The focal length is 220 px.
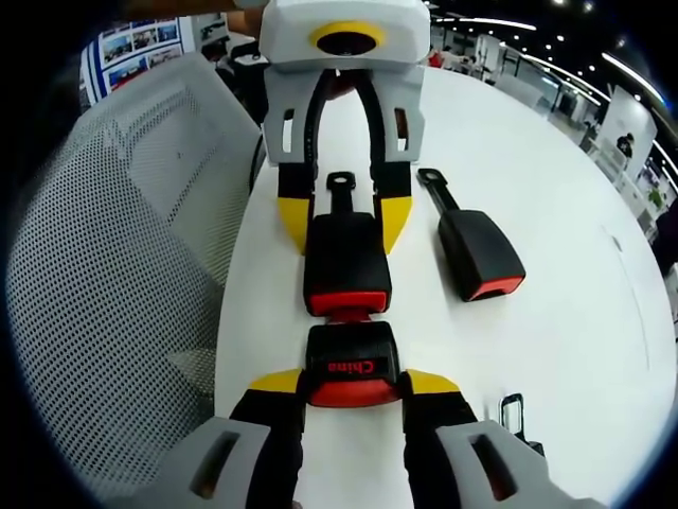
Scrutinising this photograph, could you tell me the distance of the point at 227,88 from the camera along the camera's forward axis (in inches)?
8.06

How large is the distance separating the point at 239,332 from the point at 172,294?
0.228 ft

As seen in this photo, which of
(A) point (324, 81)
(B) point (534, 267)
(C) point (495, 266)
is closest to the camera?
(A) point (324, 81)

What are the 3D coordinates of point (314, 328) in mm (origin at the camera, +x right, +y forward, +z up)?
(-18, 124, -38)

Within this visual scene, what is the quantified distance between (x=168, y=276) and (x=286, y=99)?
160mm

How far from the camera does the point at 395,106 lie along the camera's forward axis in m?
0.115

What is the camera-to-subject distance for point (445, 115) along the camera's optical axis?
0.366 meters

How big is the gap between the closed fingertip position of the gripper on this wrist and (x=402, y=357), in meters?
0.034

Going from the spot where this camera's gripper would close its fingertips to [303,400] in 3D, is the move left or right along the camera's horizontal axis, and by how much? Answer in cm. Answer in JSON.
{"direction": "left", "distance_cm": 2.3}

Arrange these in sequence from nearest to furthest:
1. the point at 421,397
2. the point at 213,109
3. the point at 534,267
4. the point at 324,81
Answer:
the point at 421,397 < the point at 324,81 < the point at 534,267 < the point at 213,109

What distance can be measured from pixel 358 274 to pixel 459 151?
275 mm

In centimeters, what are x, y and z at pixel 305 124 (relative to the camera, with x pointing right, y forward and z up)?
(-2.5, 12.0, 8.6)

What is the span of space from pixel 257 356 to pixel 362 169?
21.5 cm

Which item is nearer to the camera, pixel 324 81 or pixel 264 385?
pixel 264 385

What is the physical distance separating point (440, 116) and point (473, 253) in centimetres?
37.9

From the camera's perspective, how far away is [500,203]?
21.5cm

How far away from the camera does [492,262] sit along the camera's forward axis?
0.133 meters

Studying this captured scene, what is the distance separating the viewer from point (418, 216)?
19.9 cm

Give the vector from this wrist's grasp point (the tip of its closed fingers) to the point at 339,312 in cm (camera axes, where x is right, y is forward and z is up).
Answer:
(-0.8, 1.2, 3.1)

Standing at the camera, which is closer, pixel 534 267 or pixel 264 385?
pixel 264 385

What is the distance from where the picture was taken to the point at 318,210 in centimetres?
20.4

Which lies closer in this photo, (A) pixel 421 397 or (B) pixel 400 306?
(A) pixel 421 397

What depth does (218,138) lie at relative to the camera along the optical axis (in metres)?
0.208

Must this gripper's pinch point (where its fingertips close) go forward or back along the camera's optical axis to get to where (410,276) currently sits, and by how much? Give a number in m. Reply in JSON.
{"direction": "forward", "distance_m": 0.041}

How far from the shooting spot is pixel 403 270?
0.553 ft

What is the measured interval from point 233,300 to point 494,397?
208 mm

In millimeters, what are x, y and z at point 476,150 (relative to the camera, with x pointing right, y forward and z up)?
(209, 284, 179)
